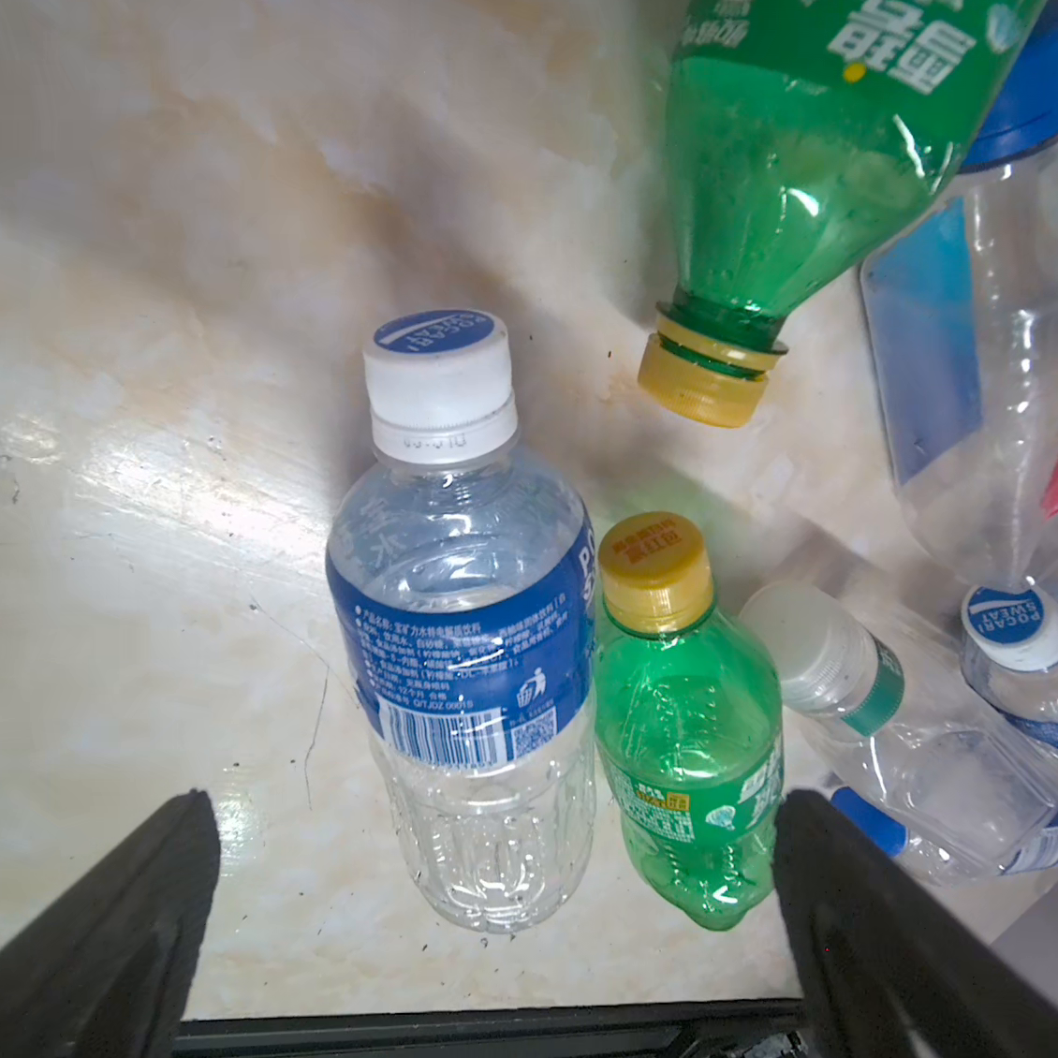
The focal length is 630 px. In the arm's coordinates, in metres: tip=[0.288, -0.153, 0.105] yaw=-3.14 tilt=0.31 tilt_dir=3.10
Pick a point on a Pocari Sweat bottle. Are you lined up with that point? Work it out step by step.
Pocari Sweat bottle: pixel (463, 558)
Going straight down, the gripper lands at: (423, 653)
Gap right in the picture ≈ 0.011 m
Gap up in the picture ≈ 0.015 m
Picture right, in the arm's axes = (cos(yaw), sin(yaw)) = (cos(-3.14), sin(-3.14)) = (-1.000, -0.002)
Picture up, in the arm's axes = (-sin(yaw), cos(yaw)) = (0.002, -1.000)
Move = gap right · picture right + gap up · picture up = 0.011 · (-1.000, -0.002) + 0.015 · (0.002, -1.000) = (-0.011, -0.015) m
Goal = tip + move = (0.288, -0.153) + (-0.011, -0.015) = (0.277, -0.168) m
Length of the move = √((-0.011)² + (-0.015)²) = 0.019 m
Lined up (within 0.02 m)? 0.019 < 0.02, so yes
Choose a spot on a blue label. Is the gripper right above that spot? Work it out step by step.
Blue label: pixel (470, 683)
Going straight down, the gripper lands at: (423, 653)
Gap right in the picture ≈ 0.009 m
Gap up in the picture ≈ -0.008 m
Picture right, in the arm's axes = (cos(yaw), sin(yaw)) = (cos(-3.14), sin(-3.14)) = (-1.000, -0.002)
Picture up, in the arm's axes = (-sin(yaw), cos(yaw)) = (0.002, -1.000)
Move = gap right · picture right + gap up · picture up = 0.009 · (-1.000, -0.002) + (-0.008) · (0.002, -1.000) = (-0.009, 0.008) m
Goal = tip + move = (0.288, -0.153) + (-0.009, 0.008) = (0.279, -0.145) m
Length of the move = √((-0.009)² + 0.008²) = 0.012 m
Lined up (within 0.02 m)? 0.012 < 0.02, so yes
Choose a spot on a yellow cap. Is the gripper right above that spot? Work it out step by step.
Yellow cap: pixel (651, 551)
Going straight down, the gripper lands at: (423, 653)
Gap right in the picture ≈ 0.069 m
Gap up in the picture ≈ -0.008 m (as if seen from straight overhead; perspective puts the point's pixel above the landing spot)
Picture right, in the arm's axes = (cos(yaw), sin(yaw)) = (cos(-3.14), sin(-3.14)) = (-1.000, -0.002)
Picture up, in the arm's axes = (-sin(yaw), cos(yaw)) = (0.002, -1.000)
Move = gap right · picture right + gap up · picture up = 0.069 · (-1.000, -0.002) + (-0.008) · (0.002, -1.000) = (-0.069, 0.008) m
Goal = tip + move = (0.288, -0.153) + (-0.069, 0.008) = (0.219, -0.145) m
Length of the move = √((-0.069)² + 0.008²) = 0.069 m
Lined up (within 0.02 m)? 0.069 ≥ 0.02, so no
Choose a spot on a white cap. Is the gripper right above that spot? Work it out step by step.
White cap: pixel (438, 355)
Going straight down, the gripper lands at: (423, 653)
Gap right in the picture ≈ 0.009 m
Gap up in the picture ≈ 0.053 m
Picture right, in the arm's axes = (cos(yaw), sin(yaw)) = (cos(-3.14), sin(-3.14)) = (-1.000, -0.002)
Picture up, in the arm's axes = (-sin(yaw), cos(yaw)) = (0.002, -1.000)
Move = gap right · picture right + gap up · picture up = 0.009 · (-1.000, -0.002) + 0.053 · (0.002, -1.000) = (-0.009, -0.053) m
Goal = tip + move = (0.288, -0.153) + (-0.009, -0.053) = (0.279, -0.206) m
Length of the move = √((-0.009)² + (-0.053)²) = 0.054 m
Lined up (within 0.02 m)? 0.054 ≥ 0.02, so no
